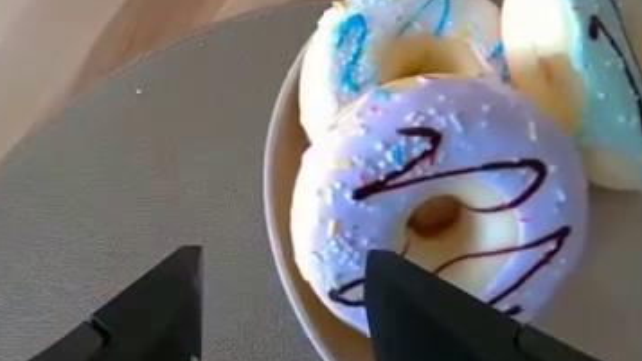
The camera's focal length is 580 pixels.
Between the point at (x=103, y=176) and the point at (x=574, y=227), the one that comes first in depth is the point at (x=574, y=227).
The extra depth of the point at (x=238, y=300) over the point at (x=632, y=47) is 2.8 cm.
From the viewpoint of this photo, the point at (x=22, y=106) is 24.1 cm away.
The camera is separated from the point at (x=493, y=342) by 7.4 cm.
The point at (x=35, y=11) is at a depth of 26.1 cm.
